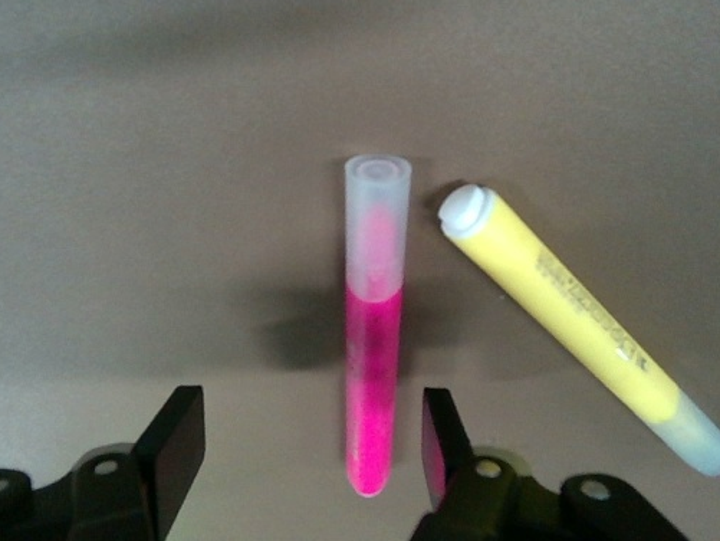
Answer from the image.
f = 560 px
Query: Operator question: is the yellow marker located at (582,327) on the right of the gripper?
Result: yes
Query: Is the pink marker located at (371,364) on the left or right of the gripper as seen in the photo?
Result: right
